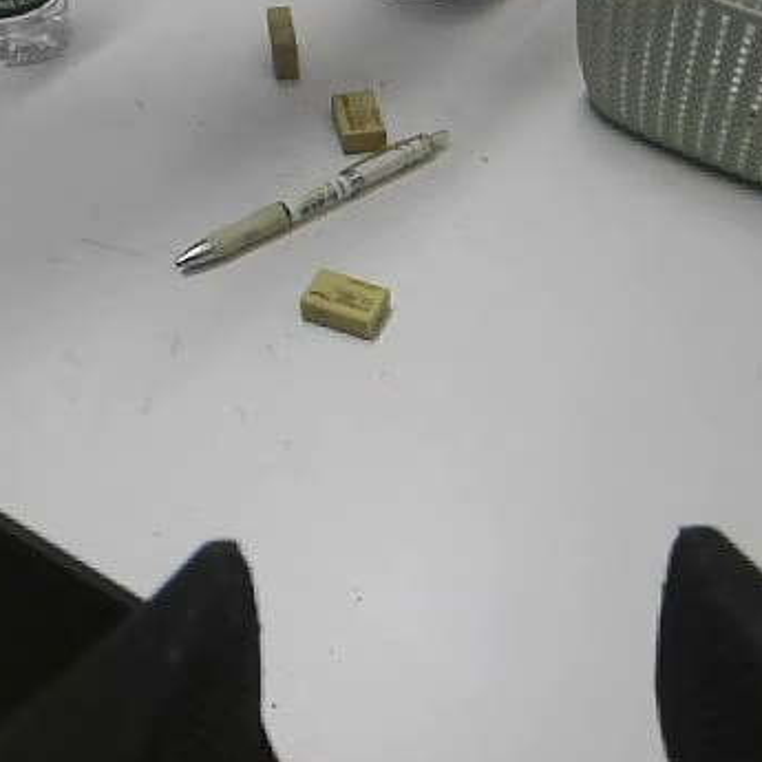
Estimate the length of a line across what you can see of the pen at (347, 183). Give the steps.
Physical size ≈ 14.3 cm
Edge pixels: (177, 266), (446, 136)
Size in the image = √((446 − 177)² + (266 − 136)²) = 299 px
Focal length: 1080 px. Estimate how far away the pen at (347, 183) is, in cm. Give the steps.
Depth = focal length × physical size ÷ size in the image = 1080 × 14.3 ÷ 299 = 51.7 cm
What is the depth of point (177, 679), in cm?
9.0
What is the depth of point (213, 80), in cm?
54.6
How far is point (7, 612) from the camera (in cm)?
110.8
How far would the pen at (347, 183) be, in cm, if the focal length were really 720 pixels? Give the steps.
Depth = focal length × physical size ÷ size in the image = 720 × 14.3 ÷ 299 = 34.4 cm
